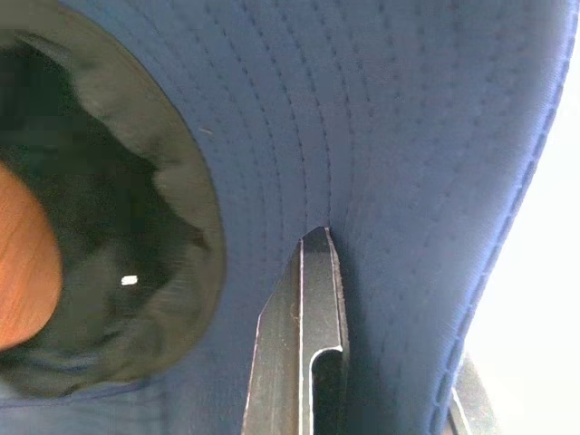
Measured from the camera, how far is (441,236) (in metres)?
0.063

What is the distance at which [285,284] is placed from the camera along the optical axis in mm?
76

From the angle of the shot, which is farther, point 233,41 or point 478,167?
point 233,41

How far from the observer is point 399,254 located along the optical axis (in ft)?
0.227

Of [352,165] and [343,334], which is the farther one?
[352,165]

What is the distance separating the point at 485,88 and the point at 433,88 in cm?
1.0

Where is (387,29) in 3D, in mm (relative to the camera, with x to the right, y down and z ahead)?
(21, -38, 72)

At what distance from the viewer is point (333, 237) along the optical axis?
9.3 centimetres

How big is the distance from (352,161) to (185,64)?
63 mm

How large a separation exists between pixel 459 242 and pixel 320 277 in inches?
1.09

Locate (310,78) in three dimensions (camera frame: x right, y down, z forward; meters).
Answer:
(0.006, -0.035, 0.090)

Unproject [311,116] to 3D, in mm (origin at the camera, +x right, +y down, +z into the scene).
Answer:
(7, -27, 95)

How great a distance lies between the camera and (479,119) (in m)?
0.062

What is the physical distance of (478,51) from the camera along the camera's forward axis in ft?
0.200

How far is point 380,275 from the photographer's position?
72 mm

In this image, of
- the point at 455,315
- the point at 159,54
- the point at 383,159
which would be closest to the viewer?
the point at 455,315

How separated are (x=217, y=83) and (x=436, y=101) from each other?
66 millimetres

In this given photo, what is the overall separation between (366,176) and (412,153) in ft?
0.047

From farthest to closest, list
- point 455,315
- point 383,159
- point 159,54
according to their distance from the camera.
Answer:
point 159,54 → point 383,159 → point 455,315

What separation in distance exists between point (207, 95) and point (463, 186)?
3.25 inches

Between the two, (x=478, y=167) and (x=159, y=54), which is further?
(x=159, y=54)

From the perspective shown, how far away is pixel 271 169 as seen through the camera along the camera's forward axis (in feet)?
0.367

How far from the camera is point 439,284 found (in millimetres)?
61
